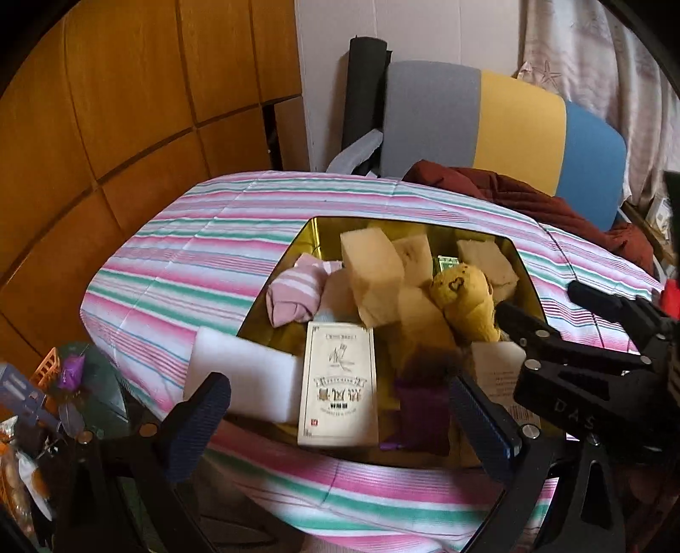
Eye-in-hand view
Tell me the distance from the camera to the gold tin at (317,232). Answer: approximately 0.355 metres
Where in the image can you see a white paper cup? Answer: No white paper cup in view, so I can't say.
